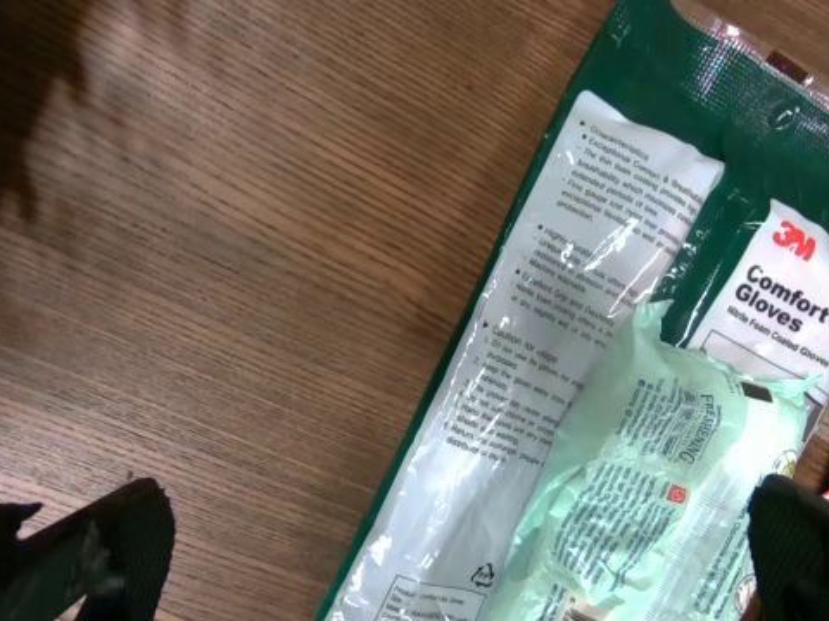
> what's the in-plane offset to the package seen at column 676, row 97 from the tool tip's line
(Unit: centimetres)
right by 6.8 centimetres; up by 5.5 centimetres
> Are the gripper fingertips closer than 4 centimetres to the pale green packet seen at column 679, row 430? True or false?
false
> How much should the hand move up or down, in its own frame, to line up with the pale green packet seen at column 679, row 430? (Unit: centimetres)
down by 2.3 centimetres
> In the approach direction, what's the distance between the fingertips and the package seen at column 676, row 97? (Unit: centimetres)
12.1 centimetres
